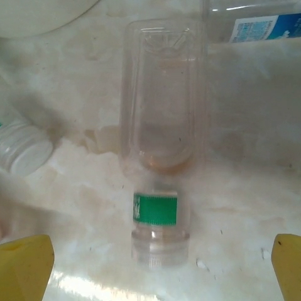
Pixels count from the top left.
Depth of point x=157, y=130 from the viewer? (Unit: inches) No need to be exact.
8 in or so.
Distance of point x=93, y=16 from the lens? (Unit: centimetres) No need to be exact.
Around 23 cm.
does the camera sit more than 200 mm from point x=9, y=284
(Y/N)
N
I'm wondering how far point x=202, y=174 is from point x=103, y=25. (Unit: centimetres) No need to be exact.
They're about 16 cm apart.
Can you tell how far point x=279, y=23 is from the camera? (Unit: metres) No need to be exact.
It's 0.17 m away.
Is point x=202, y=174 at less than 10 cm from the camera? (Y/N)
N
